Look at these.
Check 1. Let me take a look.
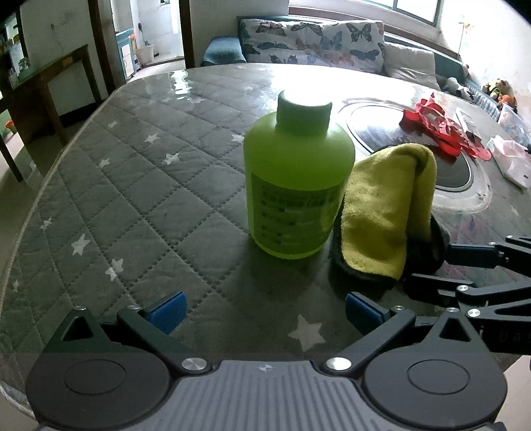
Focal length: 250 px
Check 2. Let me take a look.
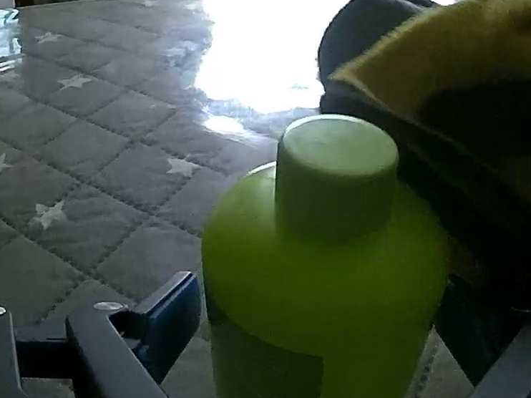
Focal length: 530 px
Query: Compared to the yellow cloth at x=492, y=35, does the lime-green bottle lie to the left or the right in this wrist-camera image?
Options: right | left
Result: left
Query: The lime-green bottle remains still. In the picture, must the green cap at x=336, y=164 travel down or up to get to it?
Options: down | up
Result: down
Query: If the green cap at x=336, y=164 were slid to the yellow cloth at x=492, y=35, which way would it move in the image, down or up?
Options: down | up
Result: up
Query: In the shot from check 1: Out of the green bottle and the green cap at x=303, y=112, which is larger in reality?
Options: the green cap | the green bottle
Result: the green bottle
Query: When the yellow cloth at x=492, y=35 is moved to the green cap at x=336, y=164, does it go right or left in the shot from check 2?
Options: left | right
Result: left
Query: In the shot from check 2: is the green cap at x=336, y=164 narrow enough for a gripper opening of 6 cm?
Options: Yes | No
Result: Yes
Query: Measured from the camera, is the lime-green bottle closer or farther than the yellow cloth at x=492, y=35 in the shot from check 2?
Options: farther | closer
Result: closer
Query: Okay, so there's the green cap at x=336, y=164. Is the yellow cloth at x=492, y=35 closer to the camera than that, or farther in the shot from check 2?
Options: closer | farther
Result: farther
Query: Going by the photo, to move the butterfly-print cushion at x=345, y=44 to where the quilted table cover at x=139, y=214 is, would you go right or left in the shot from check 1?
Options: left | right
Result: left
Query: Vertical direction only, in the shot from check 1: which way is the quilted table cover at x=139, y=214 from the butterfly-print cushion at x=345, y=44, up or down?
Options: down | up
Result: down
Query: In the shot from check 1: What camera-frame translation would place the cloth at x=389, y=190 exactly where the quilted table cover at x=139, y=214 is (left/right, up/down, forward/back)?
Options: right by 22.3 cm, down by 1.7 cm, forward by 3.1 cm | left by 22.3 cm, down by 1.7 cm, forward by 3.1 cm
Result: left by 22.3 cm, down by 1.7 cm, forward by 3.1 cm
